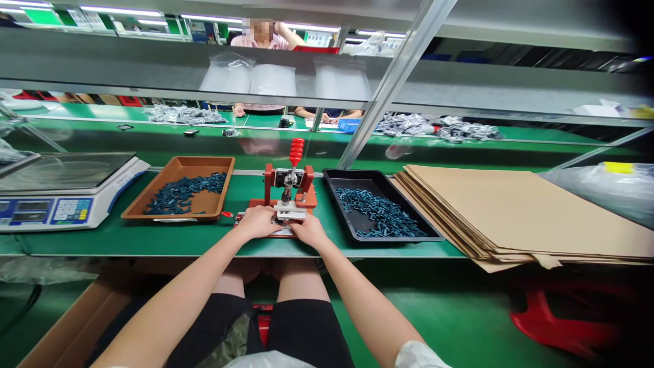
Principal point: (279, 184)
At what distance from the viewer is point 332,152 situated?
1.64 metres

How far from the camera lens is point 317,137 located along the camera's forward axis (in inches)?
45.81

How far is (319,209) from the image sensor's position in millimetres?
563

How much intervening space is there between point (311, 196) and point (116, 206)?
1.971ft

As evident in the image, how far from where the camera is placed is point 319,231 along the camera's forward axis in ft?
1.28

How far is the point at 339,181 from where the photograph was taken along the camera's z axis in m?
0.72

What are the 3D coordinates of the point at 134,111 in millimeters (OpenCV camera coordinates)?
(-3171, -2125, 3501)

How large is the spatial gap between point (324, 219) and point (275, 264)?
60.2 centimetres

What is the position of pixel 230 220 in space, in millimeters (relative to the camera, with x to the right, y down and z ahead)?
(-151, 146, 492)

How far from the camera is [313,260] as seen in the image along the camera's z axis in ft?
1.81

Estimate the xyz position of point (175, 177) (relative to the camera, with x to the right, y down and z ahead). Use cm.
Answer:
(-41.1, -3.6, 63.5)

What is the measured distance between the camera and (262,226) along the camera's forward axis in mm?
372

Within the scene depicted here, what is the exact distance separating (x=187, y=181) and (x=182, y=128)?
0.96m

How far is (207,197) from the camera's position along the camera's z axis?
0.56 meters

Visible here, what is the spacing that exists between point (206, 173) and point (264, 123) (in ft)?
3.57

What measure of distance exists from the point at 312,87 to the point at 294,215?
0.52 meters

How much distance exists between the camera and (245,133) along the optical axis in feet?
5.06
